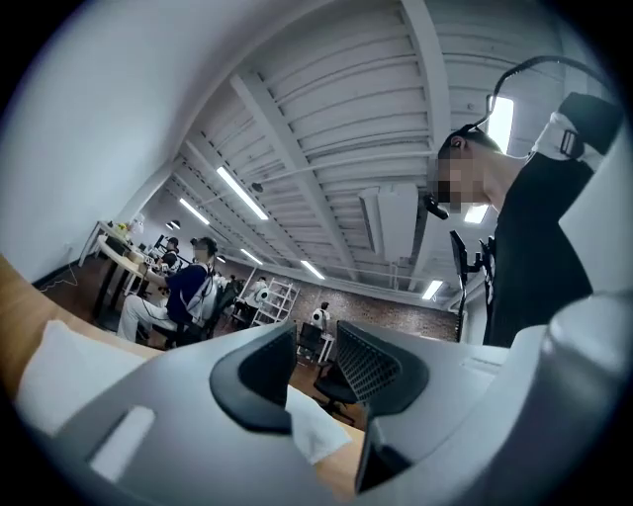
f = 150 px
For the spot at pixel 310,215 and the spot at pixel 278,165, how much farther from the camera is the first, in feet? Just the number.
3.1
Camera distance of the spot at pixel 247,159, in feet? Just the number.
8.0
Which is the closer of the two, the spot at pixel 360,175 or the spot at pixel 336,128?
spot at pixel 336,128
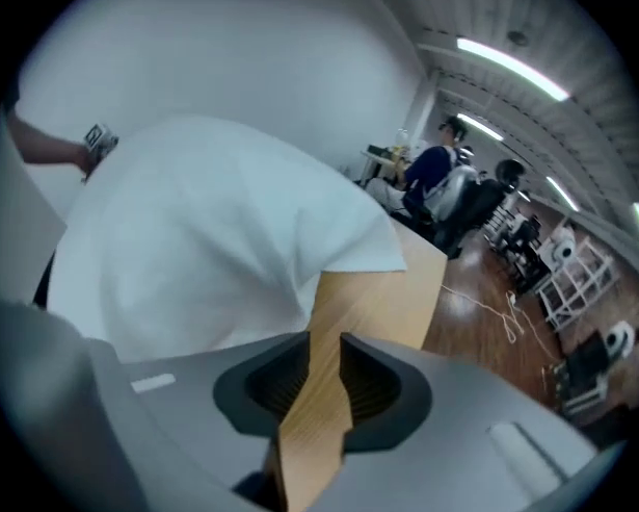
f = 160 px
For the spot at pixel 342,125 and the spot at pixel 294,137, how much farther from the camera is the first, in feet? Just the number.
1.0
Camera distance of the spot at pixel 257,127, in feet? Just the number.
3.6
Which is the closer of the two, the spot at pixel 317,136 or the spot at pixel 462,198?
spot at pixel 462,198
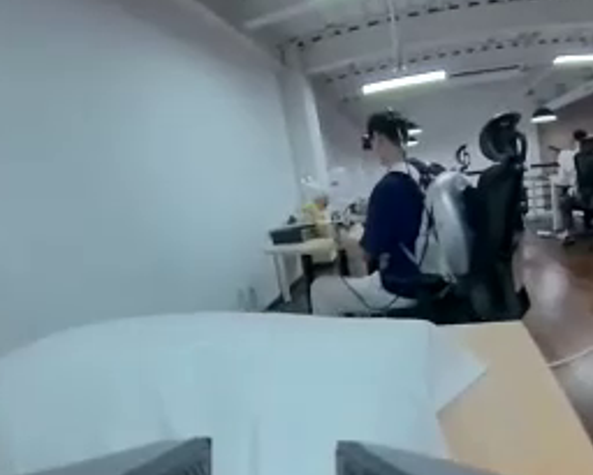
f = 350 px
For the spot at pixel 205,249 and the spot at pixel 3,316, how much farther from the camera is the first, in feet? Just the number.
4.5
Camera distance of the spot at pixel 191,66, in feet? Just the number.
8.2
Which is the closer of the two, the spot at pixel 469,200 or the spot at pixel 205,244?
spot at pixel 469,200
